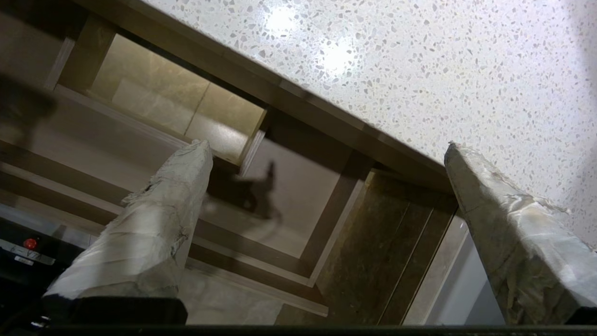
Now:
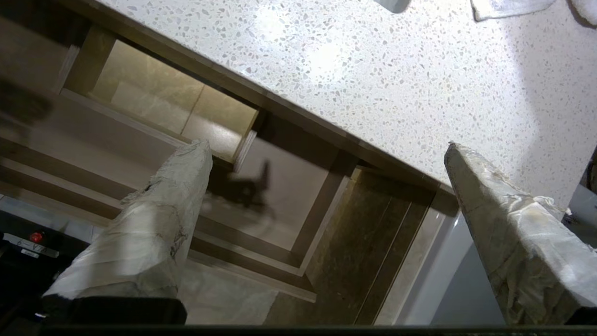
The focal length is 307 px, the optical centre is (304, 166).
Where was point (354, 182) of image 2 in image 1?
[367, 186]
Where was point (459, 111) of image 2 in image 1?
[511, 106]
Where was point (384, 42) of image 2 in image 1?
[426, 22]
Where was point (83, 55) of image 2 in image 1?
[79, 49]
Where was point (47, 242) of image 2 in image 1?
[42, 247]
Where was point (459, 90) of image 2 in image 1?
[512, 80]
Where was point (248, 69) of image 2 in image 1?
[261, 52]
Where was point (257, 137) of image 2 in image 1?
[265, 138]
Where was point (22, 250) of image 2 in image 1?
[16, 257]
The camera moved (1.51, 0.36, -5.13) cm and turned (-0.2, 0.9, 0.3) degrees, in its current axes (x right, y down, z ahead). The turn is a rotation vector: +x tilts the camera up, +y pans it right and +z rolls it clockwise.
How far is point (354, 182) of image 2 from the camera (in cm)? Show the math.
In image 1: (367, 186)
Lens distortion: small
Corrected for the turn = (367, 186) rotated by (0.2, -0.9, -0.3) degrees = (362, 185)
Parallax in x = 362 - 354 = 8 px, too small to triangulate
Depth by eye ≈ 79.8 cm
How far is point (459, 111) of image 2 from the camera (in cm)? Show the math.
In image 1: (511, 106)
Lens distortion: small
Corrected for the turn = (511, 106) rotated by (0.2, -0.9, -0.3) degrees = (504, 104)
Parallax in x = 504 - 459 = 45 px
Pixels from centre = 504 - 304 = 200 px
Depth = (focal length × move right - pixels from centre × move ahead) / parallax = (307 × 1.51 - 200 × (-5.13)) / 45 = (463.57 - (-1026)) / 45 = 1489.57 / 45 = 33.1 cm
